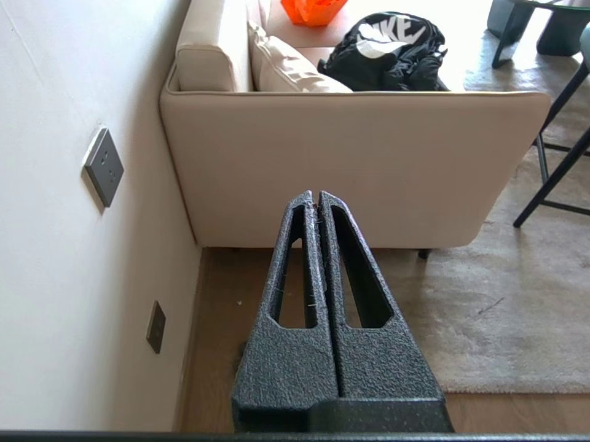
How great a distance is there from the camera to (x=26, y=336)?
1.278ft

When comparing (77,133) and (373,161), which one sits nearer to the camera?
(77,133)

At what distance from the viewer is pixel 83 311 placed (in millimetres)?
511

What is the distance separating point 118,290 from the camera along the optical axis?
0.622m

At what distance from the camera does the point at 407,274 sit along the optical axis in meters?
1.349

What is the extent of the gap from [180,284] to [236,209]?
245 millimetres

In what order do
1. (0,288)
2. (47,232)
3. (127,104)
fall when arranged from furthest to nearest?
(127,104)
(47,232)
(0,288)

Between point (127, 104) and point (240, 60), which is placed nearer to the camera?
point (127, 104)

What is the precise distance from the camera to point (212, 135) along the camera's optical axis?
0.888 metres

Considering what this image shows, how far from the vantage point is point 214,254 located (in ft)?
4.521

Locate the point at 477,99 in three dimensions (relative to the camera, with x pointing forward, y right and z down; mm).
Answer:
(853, 378, -252)

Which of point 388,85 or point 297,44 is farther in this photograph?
point 297,44

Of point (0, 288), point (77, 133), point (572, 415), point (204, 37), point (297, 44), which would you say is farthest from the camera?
point (297, 44)

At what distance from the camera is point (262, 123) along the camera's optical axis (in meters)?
0.867

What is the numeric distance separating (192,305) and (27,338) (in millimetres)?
781

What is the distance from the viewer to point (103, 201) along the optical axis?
55.7cm

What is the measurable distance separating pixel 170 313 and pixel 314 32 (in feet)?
3.945

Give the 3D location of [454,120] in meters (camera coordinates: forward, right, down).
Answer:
(0.882, 0.341, -0.216)

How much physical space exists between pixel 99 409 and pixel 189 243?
0.605 metres

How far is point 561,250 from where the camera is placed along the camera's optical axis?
1432mm

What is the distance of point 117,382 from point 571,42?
281.1 cm

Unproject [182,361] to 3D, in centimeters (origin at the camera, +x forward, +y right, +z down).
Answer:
(105.5, -30.4, 37.6)

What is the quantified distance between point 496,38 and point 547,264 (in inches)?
66.84
